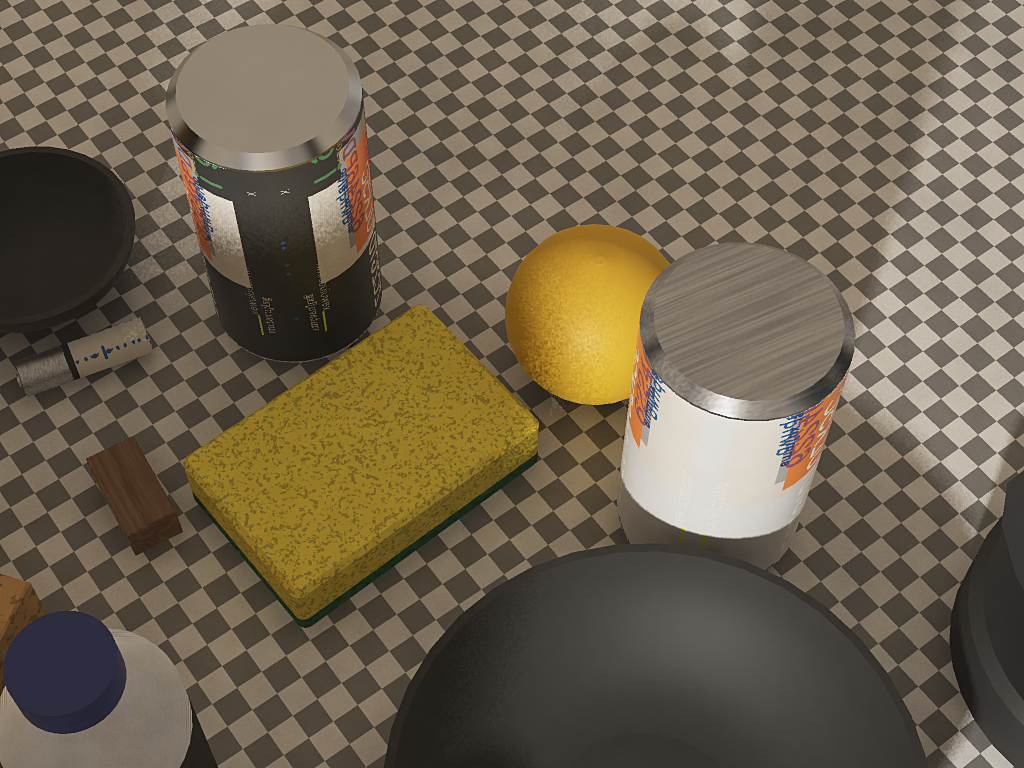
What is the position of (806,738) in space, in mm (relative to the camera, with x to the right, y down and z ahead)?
(97, 117, 543)

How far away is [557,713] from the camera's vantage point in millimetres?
555

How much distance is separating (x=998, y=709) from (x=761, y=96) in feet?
0.967

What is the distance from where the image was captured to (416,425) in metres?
0.591

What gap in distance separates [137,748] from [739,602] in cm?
20.5

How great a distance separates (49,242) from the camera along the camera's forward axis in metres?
0.663

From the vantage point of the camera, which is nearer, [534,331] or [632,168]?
[534,331]

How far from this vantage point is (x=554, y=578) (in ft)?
1.785

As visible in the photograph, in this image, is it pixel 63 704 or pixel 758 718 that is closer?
pixel 63 704

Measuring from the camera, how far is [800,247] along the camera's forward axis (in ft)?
2.198

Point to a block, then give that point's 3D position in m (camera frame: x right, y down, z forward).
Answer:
(134, 495), at (-0.135, 0.040, 0.588)

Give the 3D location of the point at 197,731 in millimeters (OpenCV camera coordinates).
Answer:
(-94, 103, 490)

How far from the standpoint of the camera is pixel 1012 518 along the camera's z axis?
1.619ft

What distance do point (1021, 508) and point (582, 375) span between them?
165mm

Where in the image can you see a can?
(731, 400)

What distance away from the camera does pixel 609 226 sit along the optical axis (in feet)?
1.973

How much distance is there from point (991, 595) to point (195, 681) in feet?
0.889

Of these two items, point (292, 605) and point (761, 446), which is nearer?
point (761, 446)

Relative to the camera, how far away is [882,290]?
0.659 m
